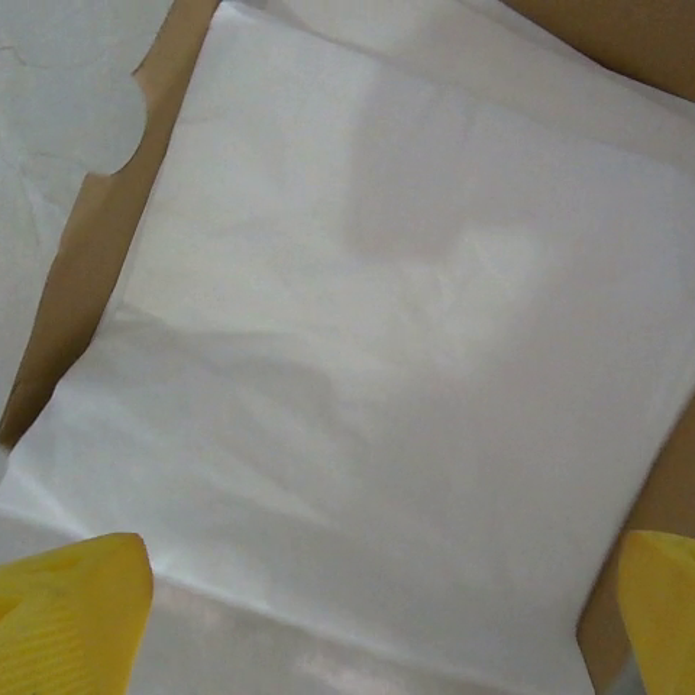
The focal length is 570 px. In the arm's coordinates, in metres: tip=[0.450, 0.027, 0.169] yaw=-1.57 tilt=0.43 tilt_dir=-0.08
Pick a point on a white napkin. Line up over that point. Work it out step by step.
White napkin: at (378, 391)
Going straight down, the gripper lands at: (369, 446)
Offset right in the image ≈ 0.004 m
Offset up in the image ≈ 0.018 m
Image right, in the arm's axes = (cos(yaw), sin(yaw)) = (cos(-1.57), sin(-1.57)) = (0.001, -1.000)
Image up, in the arm's axes = (-sin(yaw), cos(yaw)) = (1.000, 0.001)
Move = offset right · image right + offset up · image up = 0.004 · (0.001, -1.000) + 0.018 · (1.000, 0.001) = (0.018, -0.004) m
Goal = tip + move = (0.450, 0.027) + (0.018, -0.004) = (0.468, 0.023) m
Distance to move = √(0.018² + (-0.004)²) = 0.018 m
Already lined up (within 0.02 m)? 0.018 < 0.02, so yes
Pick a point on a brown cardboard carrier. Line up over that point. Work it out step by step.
Brown cardboard carrier: at (678, 47)
Going straight down, the gripper lands at: (369, 446)
Offset right in the image ≈ 0.105 m
Offset up in the image ≈ 0.135 m
Image right, in the arm's axes = (cos(yaw), sin(yaw)) = (cos(-1.57), sin(-1.57)) = (0.001, -1.000)
Image up, in the arm's axes = (-sin(yaw), cos(yaw)) = (1.000, 0.001)
Move = offset right · image right + offset up · image up = 0.105 · (0.001, -1.000) + 0.135 · (1.000, 0.001) = (0.135, -0.105) m
Goal = tip + move = (0.450, 0.027) + (0.135, -0.105) = (0.585, -0.078) m
Distance to move = √(0.135² + (-0.105)²) = 0.171 m
Already lined up (within 0.02 m)? 0.171 ≥ 0.02, so no
